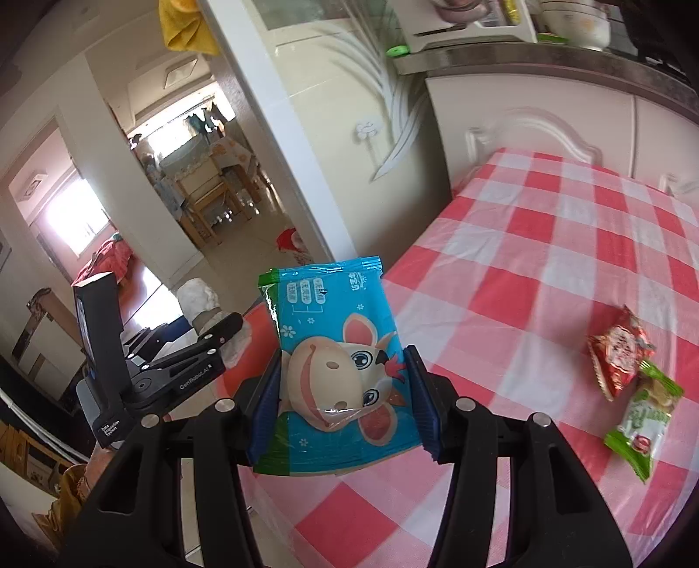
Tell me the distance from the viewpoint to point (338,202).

~19.1 inches.

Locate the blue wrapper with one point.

(338,372)

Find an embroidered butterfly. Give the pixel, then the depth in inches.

No embroidered butterfly in this image.

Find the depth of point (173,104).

~131.9 inches.

